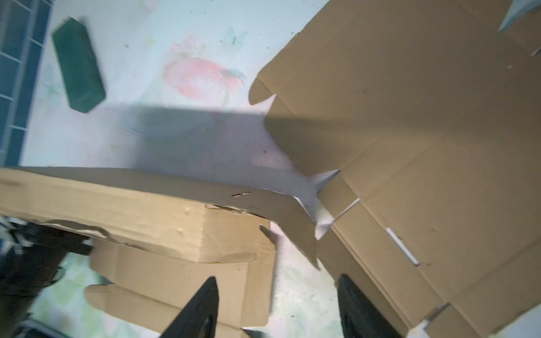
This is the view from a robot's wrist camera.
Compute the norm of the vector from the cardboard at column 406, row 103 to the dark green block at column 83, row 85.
607 millimeters
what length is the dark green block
191 millimeters
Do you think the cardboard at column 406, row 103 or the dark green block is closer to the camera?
the cardboard
